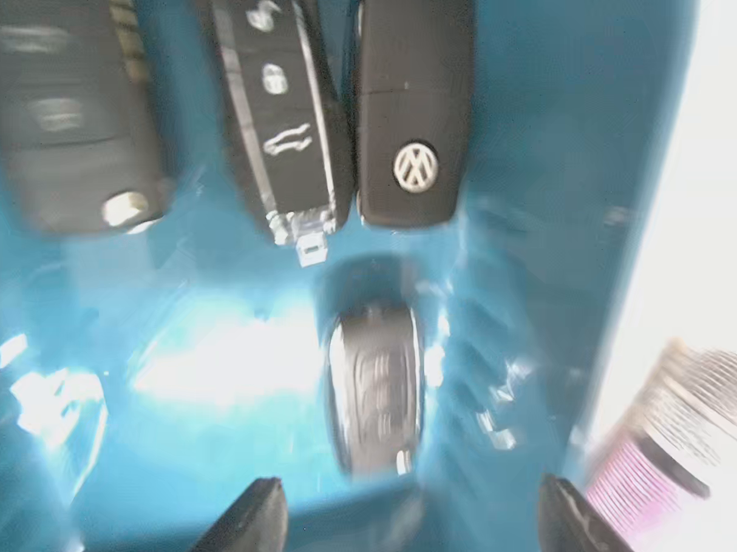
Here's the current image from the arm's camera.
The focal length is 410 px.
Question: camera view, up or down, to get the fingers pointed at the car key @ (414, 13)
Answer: Up

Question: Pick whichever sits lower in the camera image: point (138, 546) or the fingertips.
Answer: Point (138, 546)

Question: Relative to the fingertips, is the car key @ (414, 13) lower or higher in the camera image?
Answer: Higher

